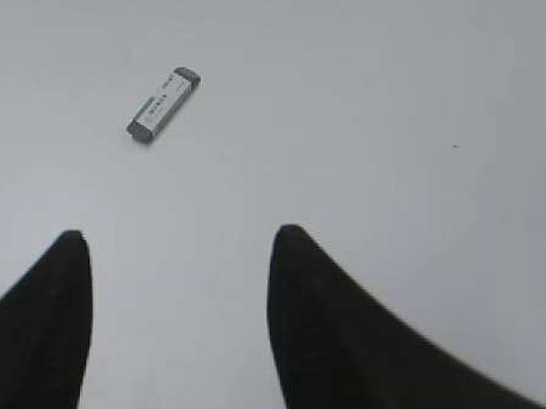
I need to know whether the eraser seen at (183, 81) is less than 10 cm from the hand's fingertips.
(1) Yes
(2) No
(2)
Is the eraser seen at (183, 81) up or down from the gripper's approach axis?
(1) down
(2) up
(1)
